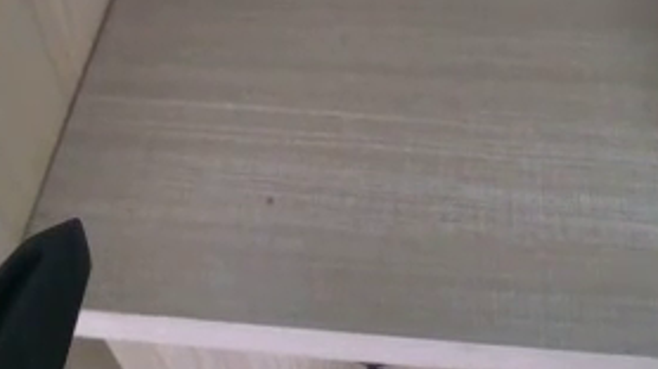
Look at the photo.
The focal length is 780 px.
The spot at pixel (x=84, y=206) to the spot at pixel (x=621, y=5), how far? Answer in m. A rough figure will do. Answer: 0.32 m
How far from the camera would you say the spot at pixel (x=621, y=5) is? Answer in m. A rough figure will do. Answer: 0.46 m
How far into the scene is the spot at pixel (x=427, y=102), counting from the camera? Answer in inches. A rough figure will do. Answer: 16 in
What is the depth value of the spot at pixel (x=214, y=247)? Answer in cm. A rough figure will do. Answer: 36 cm
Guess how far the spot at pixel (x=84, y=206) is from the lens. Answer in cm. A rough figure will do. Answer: 37 cm
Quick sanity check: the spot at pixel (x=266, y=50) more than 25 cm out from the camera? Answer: yes
